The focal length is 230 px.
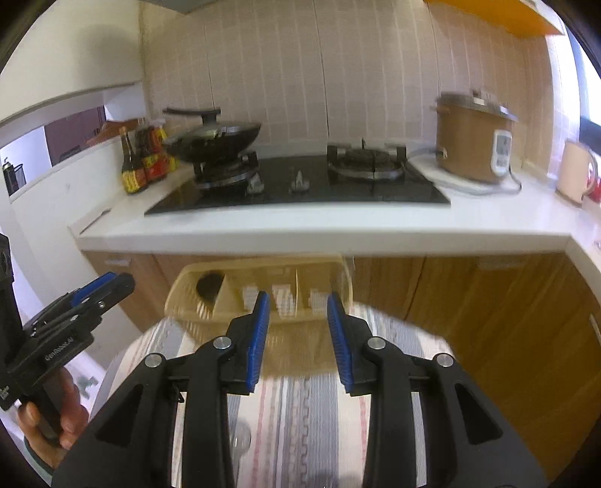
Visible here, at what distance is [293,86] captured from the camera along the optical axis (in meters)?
0.71

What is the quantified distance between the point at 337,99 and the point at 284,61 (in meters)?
0.25

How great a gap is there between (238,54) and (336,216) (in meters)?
0.79

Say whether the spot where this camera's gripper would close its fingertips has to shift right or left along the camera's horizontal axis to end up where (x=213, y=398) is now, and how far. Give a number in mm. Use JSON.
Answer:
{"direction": "left", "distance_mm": 26}

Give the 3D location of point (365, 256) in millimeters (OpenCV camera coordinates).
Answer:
(114, 22, 389)

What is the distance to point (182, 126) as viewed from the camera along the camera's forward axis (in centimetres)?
83.3

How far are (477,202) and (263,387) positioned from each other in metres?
0.53

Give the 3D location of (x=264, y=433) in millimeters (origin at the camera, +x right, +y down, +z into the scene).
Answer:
(-42, 226, 206)

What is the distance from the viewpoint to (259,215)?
1.364 feet

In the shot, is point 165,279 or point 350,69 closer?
point 165,279

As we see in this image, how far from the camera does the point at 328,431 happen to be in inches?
7.93

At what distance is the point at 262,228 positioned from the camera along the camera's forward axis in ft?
1.24

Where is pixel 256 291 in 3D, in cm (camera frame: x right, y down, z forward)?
(-5.1, 5.6, 26.6)

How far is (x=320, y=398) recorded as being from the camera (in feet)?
0.79

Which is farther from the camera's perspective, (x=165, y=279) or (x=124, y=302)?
(x=124, y=302)

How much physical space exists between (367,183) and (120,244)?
624 mm

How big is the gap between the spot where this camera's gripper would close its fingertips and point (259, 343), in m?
0.05

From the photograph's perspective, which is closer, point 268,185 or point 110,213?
point 268,185

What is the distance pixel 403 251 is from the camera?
357 millimetres

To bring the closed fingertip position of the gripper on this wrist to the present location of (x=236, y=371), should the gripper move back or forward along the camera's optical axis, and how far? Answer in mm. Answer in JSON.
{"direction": "back", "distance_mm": 61}

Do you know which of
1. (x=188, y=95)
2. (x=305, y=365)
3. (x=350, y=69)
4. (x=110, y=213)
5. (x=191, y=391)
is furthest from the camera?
(x=188, y=95)

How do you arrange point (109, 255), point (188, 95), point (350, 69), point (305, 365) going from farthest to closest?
point (188, 95) → point (350, 69) → point (109, 255) → point (305, 365)

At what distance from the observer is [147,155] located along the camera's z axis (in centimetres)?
72.6

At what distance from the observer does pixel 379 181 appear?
1.632ft

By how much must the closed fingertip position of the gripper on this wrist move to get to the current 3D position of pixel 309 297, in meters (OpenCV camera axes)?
(0.010, 0.025, 0.130)

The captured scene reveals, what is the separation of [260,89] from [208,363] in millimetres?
917

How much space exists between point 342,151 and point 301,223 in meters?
0.33
